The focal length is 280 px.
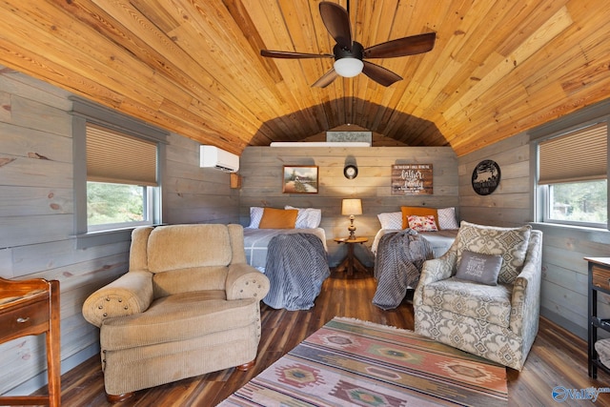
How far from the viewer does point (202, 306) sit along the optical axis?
1786 millimetres

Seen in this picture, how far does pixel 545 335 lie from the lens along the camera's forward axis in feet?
7.67

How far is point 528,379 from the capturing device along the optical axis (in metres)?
1.76

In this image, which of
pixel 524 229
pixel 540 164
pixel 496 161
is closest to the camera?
pixel 524 229

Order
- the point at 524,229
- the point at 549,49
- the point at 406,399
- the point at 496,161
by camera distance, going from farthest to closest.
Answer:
the point at 496,161
the point at 524,229
the point at 549,49
the point at 406,399

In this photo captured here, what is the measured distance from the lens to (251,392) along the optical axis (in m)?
1.67

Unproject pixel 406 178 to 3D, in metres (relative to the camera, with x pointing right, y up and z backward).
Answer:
(1.74, 0.42, -4.71)

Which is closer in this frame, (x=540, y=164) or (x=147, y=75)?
(x=147, y=75)

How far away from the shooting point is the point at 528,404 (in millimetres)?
1553

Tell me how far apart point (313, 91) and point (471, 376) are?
3.54 m

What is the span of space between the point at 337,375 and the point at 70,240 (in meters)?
2.06

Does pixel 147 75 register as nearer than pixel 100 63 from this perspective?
No

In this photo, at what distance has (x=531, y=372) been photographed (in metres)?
1.84

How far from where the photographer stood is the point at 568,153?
2482 mm

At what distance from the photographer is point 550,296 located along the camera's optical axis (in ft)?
8.77

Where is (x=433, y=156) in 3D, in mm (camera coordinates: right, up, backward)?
(2181, 795, -4688)

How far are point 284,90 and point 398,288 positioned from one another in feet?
9.14

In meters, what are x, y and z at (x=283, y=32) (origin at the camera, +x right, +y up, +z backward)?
(-0.19, 1.51, -2.44)

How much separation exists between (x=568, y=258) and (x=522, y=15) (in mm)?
2061

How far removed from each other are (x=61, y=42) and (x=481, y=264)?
3.30 m

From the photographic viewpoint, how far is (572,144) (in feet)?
8.01

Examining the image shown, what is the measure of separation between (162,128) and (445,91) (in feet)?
10.4

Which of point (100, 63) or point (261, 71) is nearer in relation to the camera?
point (100, 63)
